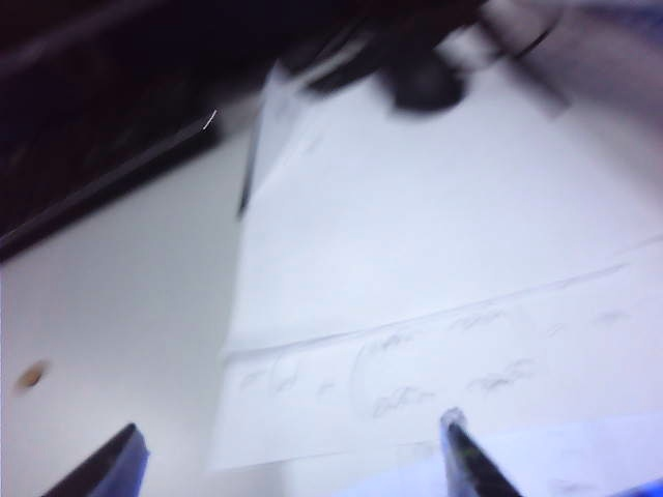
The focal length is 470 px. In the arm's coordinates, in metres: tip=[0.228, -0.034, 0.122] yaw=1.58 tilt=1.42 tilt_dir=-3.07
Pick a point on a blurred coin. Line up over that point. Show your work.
Blurred coin: pixel (31, 376)
Where the gripper would land: below the picture
Error right in the picture ~ -0.260 m
Error up in the picture ~ 0.134 m
Picture right, in the arm's axes = (cos(yaw), sin(yaw)) = (cos(1.58), sin(1.58)) = (-0.009, 1.000)
Picture up, in the arm's axes = (-sin(yaw), cos(yaw)) = (-1.000, -0.009)
Move = error right * picture right + error up * picture up = -0.260 * (-0.009, 1.000) + 0.134 * (-1.000, -0.009) = (-0.132, -0.261) m
Goal = tip + move = (0.228, -0.034) + (-0.132, -0.261) = (0.096, -0.295) m
Length of the move = sqrt((-0.132)**2 + (-0.261)**2) = 0.292 m
Lined up to begin with (within 0.02 m)? 0.292 >= 0.02, so no
